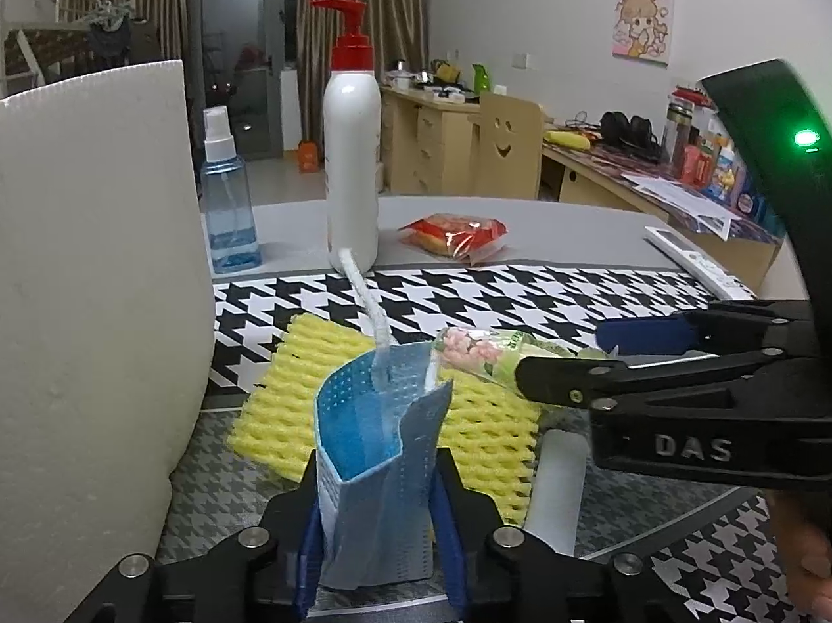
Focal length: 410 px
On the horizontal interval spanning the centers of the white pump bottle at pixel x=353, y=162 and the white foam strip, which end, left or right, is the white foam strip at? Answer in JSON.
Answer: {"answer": "right"}
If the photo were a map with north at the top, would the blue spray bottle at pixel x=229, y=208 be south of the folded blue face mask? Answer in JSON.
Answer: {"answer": "no"}
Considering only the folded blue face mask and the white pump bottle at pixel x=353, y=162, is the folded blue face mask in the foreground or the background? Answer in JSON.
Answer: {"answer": "the foreground"}
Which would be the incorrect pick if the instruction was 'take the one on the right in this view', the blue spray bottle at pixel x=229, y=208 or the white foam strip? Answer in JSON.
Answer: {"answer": "the blue spray bottle"}
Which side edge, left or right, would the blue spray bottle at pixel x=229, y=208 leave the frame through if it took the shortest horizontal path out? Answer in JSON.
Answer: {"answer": "left"}
